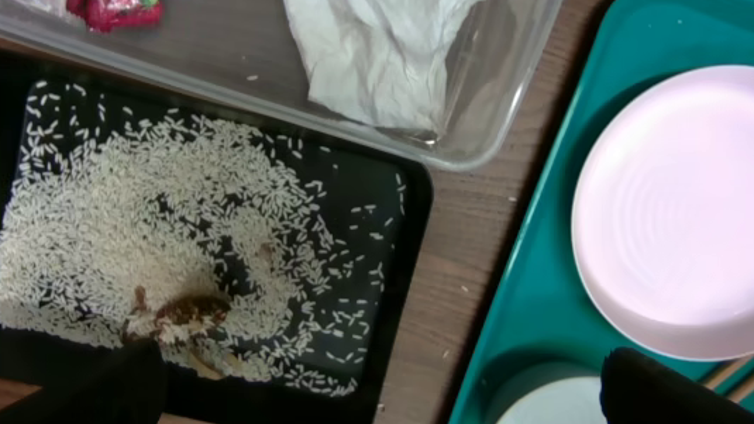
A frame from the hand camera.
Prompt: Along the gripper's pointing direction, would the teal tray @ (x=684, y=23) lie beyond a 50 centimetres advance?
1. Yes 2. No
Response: 2. No

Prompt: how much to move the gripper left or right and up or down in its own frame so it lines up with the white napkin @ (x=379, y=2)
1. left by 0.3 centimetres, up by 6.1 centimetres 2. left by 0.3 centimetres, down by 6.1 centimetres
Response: 1. left by 0.3 centimetres, up by 6.1 centimetres

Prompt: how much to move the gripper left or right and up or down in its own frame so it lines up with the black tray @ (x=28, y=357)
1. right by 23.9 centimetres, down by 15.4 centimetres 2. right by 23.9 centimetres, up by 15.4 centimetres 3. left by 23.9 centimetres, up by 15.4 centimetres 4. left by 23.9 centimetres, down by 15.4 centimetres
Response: 4. left by 23.9 centimetres, down by 15.4 centimetres

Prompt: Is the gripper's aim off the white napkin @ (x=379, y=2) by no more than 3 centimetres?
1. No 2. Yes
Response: 1. No

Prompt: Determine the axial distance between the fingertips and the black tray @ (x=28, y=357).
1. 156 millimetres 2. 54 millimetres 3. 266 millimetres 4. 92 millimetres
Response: 1. 156 millimetres

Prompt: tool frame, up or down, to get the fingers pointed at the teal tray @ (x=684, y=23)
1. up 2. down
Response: 1. up

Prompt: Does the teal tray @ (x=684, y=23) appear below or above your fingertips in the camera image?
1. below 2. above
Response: 2. above

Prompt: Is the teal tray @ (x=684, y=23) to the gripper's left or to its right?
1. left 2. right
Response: 2. right

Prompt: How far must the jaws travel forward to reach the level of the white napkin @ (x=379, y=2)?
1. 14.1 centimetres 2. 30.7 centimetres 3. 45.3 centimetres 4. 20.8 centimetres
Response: 4. 20.8 centimetres

